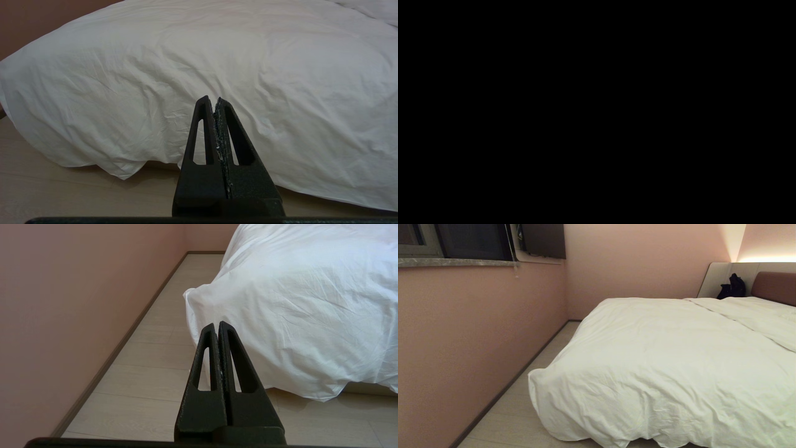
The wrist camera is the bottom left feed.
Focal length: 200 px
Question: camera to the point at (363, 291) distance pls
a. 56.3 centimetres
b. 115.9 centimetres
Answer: a.

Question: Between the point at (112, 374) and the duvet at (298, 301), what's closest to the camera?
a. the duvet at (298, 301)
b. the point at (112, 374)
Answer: a.

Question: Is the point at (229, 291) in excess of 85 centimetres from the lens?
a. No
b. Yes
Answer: a.

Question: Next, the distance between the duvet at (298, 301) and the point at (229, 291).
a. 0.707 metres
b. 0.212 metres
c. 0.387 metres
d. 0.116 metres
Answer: b.

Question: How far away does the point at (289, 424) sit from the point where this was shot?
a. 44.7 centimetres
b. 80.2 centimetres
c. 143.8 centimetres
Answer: b.

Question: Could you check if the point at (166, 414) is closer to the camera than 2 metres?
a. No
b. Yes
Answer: b.

